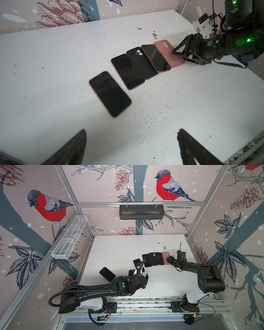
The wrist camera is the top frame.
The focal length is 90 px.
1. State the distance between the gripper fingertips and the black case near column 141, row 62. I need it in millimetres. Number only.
306
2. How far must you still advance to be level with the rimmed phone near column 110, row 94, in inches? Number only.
7.1
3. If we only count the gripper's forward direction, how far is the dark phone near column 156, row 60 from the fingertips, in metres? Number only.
0.318
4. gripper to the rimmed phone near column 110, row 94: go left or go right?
left
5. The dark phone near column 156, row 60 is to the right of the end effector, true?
yes
